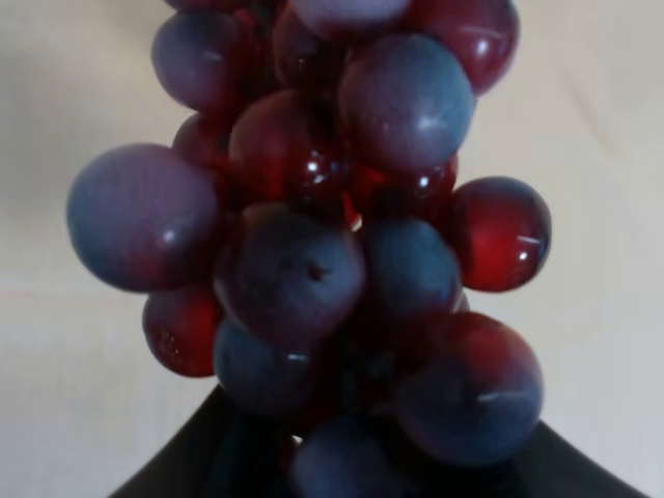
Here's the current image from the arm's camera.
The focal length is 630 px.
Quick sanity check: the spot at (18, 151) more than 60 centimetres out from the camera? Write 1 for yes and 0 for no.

0

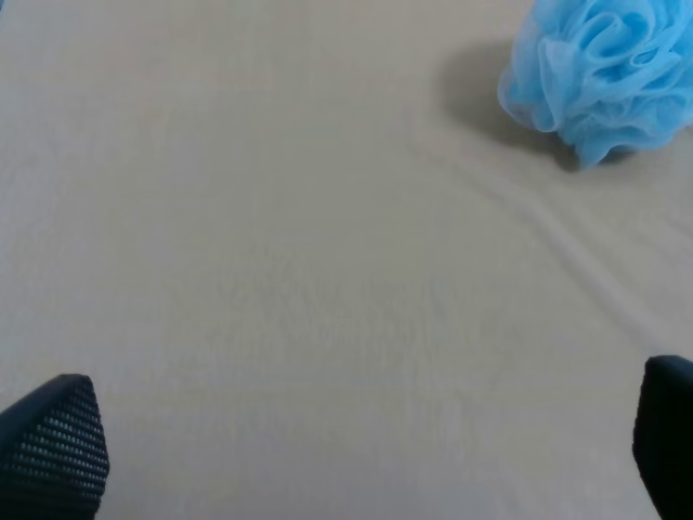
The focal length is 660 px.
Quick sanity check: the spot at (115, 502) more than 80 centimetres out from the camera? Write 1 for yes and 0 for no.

0

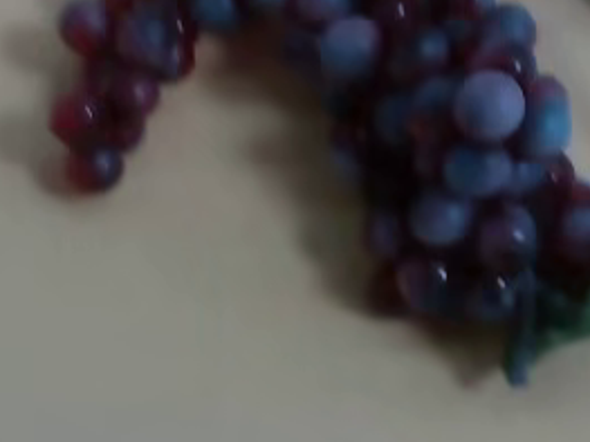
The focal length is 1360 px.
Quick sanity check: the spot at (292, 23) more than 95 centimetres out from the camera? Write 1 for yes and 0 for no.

0

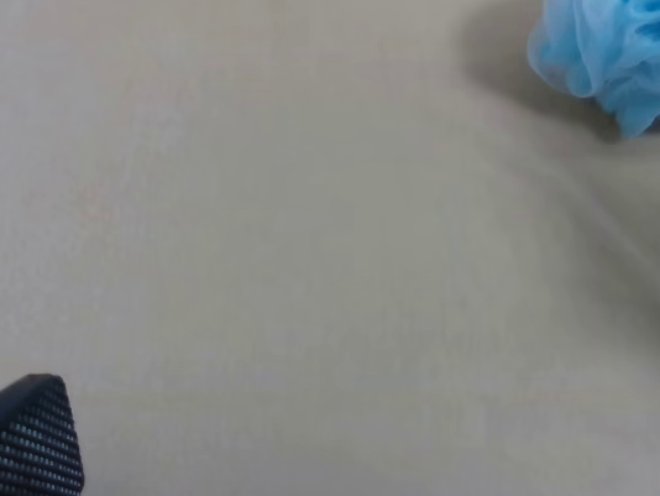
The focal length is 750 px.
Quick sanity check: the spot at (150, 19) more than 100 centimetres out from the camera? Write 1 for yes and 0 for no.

0

